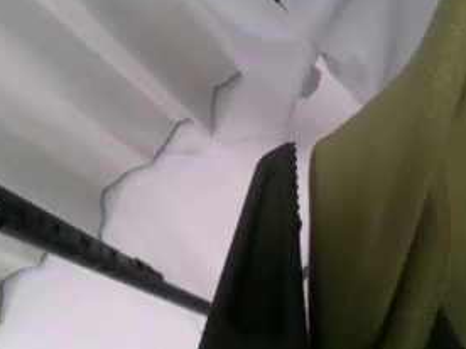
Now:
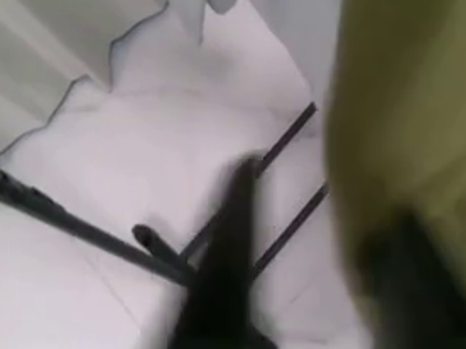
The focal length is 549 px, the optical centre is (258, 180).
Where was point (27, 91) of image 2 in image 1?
[138, 134]
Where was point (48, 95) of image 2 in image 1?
[154, 135]
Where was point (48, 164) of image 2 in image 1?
[151, 201]
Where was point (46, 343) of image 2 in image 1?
out of view
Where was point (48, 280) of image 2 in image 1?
[143, 313]
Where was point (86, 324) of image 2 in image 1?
out of view
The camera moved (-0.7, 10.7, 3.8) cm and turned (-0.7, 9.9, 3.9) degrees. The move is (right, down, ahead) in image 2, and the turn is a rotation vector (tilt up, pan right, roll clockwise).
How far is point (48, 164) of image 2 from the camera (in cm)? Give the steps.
In image 1: (151, 201)
Lens distortion: small
With the camera's turn undone = (151, 201) rotated by (0.7, -9.9, -3.9) degrees = (50, 206)
Parallax in y = 206 - 164 = 42 px
Pixels from centre = 206 - 180 = 26 px
Depth = (focal length * move down - pixels from centre * move ahead) / parallax = (549 * 10.7 - 26 * 3.8) / 42 = (5874.3 - 98.8) / 42 = 5775.5 / 42 = 137.5 cm
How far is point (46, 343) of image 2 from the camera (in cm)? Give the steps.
In image 1: out of view, so can't triangulate
Estimated depth ≈ 118.1 cm
